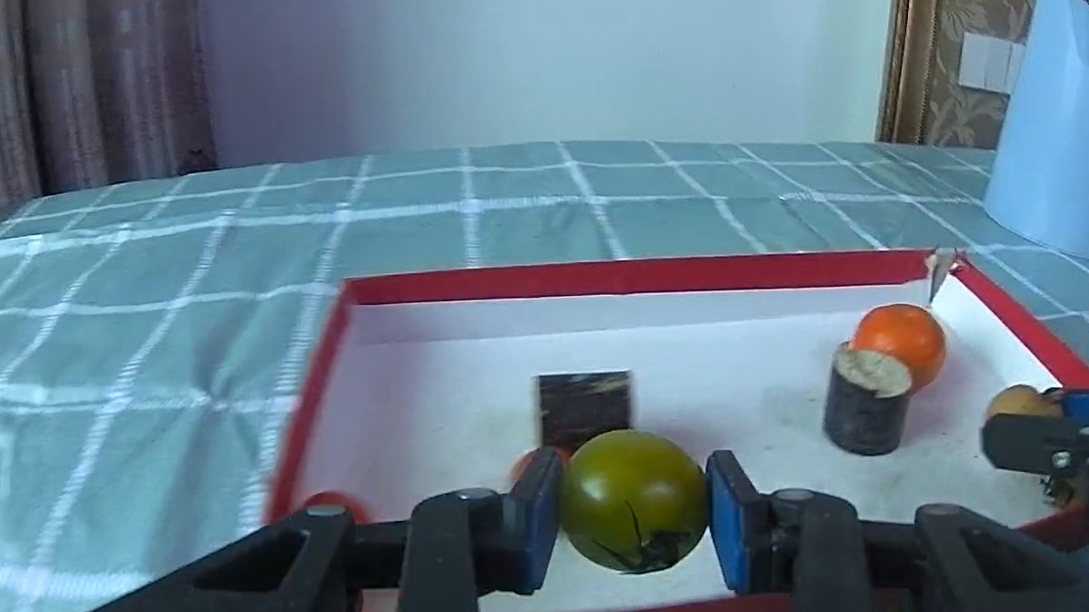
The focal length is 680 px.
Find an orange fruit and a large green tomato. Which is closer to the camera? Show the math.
Orange fruit: pixel (908, 332), depth ≈ 28.1 cm
Large green tomato: pixel (634, 497), depth ≈ 13.0 cm
Compare the depths: 13.0 < 28.1
Answer: large green tomato
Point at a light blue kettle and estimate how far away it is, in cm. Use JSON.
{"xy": [1070, 172], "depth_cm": 46.1}
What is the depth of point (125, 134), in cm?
88.4
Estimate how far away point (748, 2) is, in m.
1.027
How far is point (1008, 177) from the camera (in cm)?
51.5
